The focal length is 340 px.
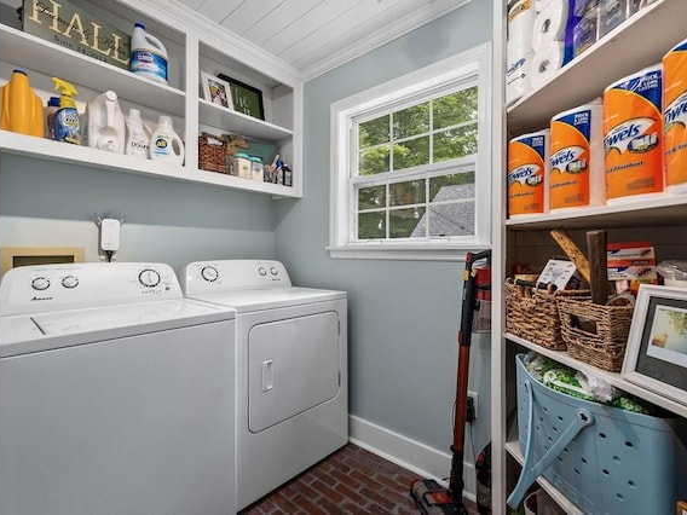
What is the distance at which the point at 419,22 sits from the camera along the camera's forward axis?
1.86 m

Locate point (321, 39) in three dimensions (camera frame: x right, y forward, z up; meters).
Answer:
(-0.14, 2.07, 1.33)

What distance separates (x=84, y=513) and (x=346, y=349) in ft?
4.55

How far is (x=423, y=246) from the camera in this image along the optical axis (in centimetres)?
186

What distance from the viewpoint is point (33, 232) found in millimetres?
1640

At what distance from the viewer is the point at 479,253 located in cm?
153

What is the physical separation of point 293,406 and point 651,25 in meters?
1.93

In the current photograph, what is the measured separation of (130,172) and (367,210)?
141 cm

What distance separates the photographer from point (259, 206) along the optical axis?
262 cm

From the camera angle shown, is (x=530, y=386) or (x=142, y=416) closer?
(x=530, y=386)

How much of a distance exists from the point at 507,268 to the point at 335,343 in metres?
1.13

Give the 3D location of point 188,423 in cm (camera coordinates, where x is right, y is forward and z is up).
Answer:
(-63, 137, -67)

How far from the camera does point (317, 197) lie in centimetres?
240

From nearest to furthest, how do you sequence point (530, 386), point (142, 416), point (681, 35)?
1. point (681, 35)
2. point (530, 386)
3. point (142, 416)

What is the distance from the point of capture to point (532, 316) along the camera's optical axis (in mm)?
1098

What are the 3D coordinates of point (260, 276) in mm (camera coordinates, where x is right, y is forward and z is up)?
(-570, 2329, -128)

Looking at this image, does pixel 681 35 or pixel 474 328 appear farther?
pixel 474 328

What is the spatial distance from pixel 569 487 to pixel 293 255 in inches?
80.5

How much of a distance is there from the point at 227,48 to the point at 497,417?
2362 mm

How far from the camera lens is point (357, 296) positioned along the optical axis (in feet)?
7.21

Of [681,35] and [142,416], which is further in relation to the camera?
[142,416]

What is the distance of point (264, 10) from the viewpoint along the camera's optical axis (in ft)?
5.93

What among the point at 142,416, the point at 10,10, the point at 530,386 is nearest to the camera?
the point at 530,386
